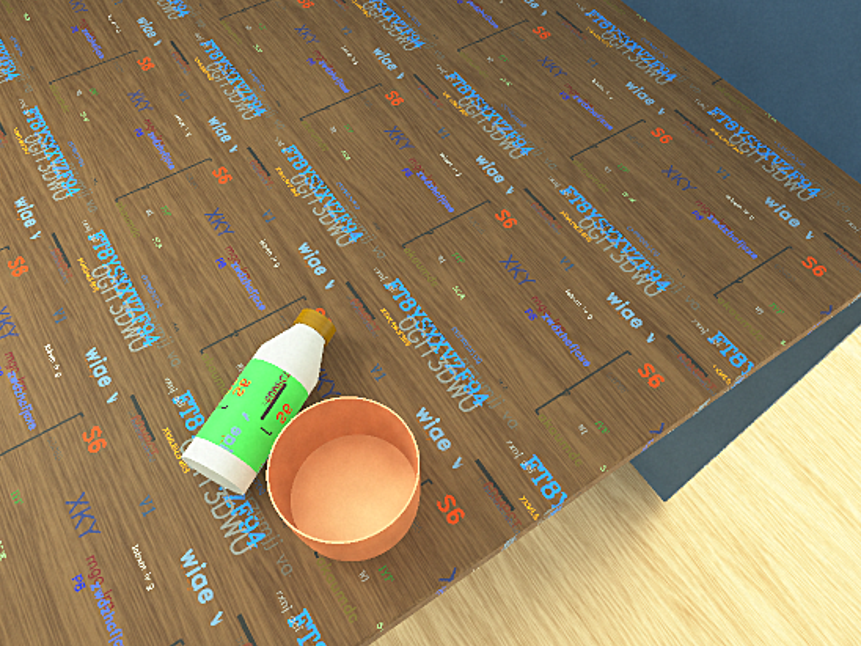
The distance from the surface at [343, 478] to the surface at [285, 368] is 0.088 meters.
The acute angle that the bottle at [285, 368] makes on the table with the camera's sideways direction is 63°.
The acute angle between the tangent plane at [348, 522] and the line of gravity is 90°.
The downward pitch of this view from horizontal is 58°.
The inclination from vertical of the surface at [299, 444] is 2°.
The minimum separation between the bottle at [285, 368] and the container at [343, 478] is 0.015 meters.
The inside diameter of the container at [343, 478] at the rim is 0.093 meters.
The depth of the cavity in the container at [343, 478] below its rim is 0.060 meters.
